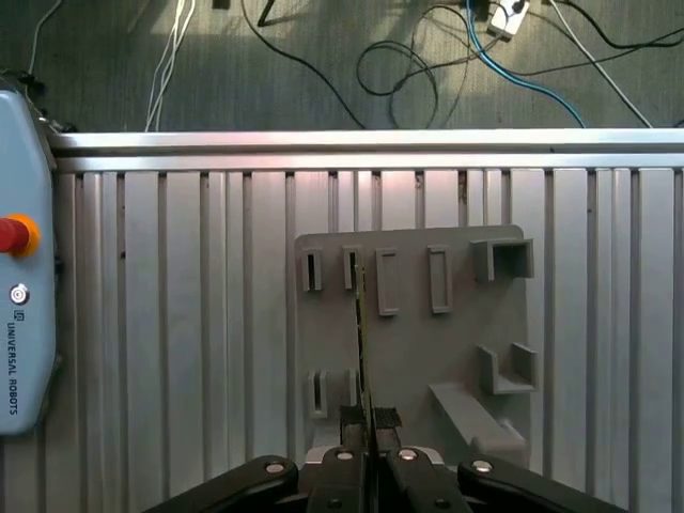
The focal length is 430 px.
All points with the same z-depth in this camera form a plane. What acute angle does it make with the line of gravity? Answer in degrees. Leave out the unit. 89
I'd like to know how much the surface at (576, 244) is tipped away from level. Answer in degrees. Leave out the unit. 0
